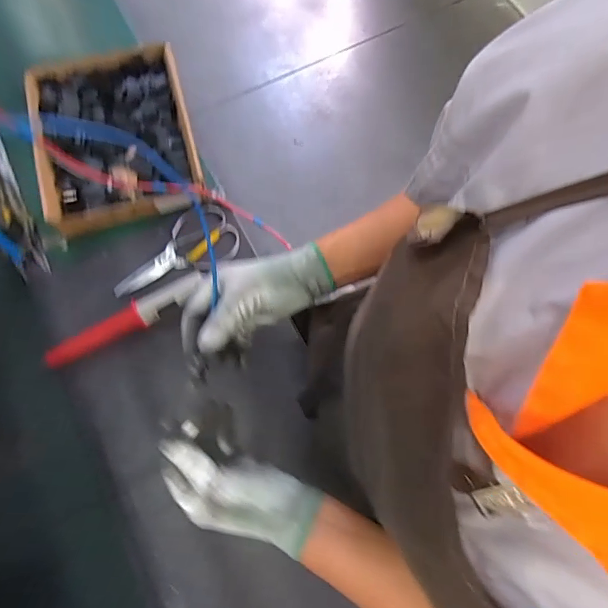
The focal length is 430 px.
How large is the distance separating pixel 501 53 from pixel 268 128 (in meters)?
1.62

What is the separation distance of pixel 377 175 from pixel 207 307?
1665 mm

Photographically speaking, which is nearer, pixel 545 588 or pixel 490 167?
pixel 545 588

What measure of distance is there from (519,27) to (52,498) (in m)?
0.77

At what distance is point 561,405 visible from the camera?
0.548 ft

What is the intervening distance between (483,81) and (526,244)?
0.282ft

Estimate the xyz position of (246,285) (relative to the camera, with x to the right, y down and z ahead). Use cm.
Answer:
(-5.4, -1.8, 40.6)

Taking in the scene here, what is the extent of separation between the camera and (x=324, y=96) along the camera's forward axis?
178.5 cm

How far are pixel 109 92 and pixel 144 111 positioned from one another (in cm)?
6.5

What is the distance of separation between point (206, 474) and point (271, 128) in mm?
1564

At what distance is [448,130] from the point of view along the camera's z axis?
234mm

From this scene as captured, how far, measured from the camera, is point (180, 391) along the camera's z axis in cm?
63.0

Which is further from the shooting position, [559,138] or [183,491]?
[183,491]

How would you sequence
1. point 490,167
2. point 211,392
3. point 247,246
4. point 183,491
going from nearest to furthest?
point 490,167 < point 183,491 < point 211,392 < point 247,246

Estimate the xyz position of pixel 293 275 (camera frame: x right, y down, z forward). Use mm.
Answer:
(-10, -28, 412)

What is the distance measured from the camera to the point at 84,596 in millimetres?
586

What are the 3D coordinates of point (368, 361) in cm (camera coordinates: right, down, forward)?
(4.0, 3.6, 26.8)

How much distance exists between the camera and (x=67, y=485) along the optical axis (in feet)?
2.15

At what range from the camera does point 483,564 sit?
0.19 m

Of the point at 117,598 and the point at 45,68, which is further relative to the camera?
the point at 45,68

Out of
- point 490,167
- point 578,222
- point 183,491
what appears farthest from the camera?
point 183,491

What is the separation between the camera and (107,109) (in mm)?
759

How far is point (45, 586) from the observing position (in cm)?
58.3
